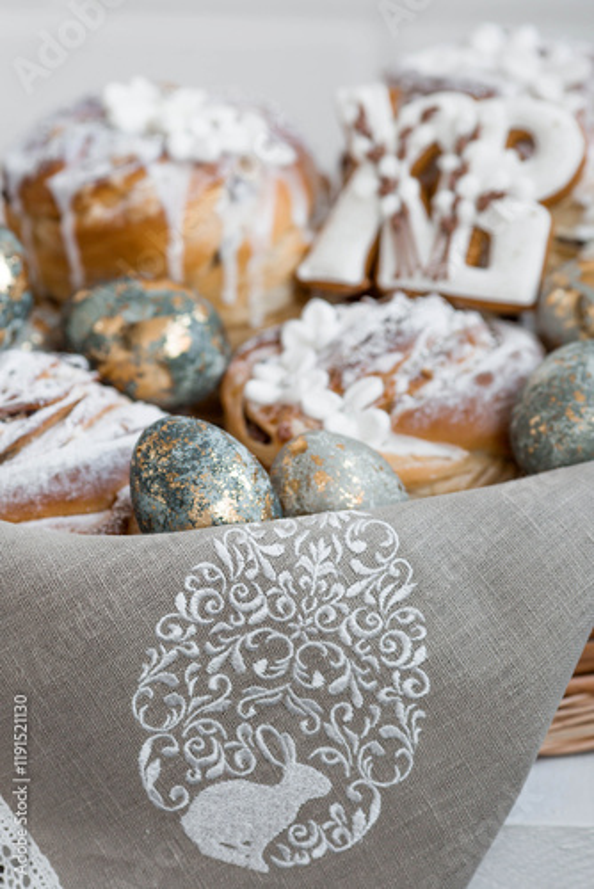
**If I'm looking through this camera, how far away is pixel (504,683) in meters? Round it. Answer in a sentence.**
Relative to the camera, pixel (504,683) sits at a depth of 0.34 m.

**please estimate depth for the easter cake @ (386,386)
I need it in meters. Round it. Answer in a sentence.**
In this image, the depth of the easter cake @ (386,386) is roughly 0.42 m.

**From where this photo was taken, how far away is the easter egg @ (150,340) in meters? Round it. Answer in a sentence.**
From the lens, the easter egg @ (150,340) is about 0.42 m away.

**What's farther from the viewpoint: pixel (2,548) or pixel (107,223)? Answer in a sentence.**
When pixel (2,548) and pixel (107,223) are compared by camera distance, the farther is pixel (107,223).

**Compute the depth of pixel (224,461) in camera coordinates. I need it in meters. Round it. Answer in a sentence.**
From the look of it, pixel (224,461) is 0.35 m from the camera.

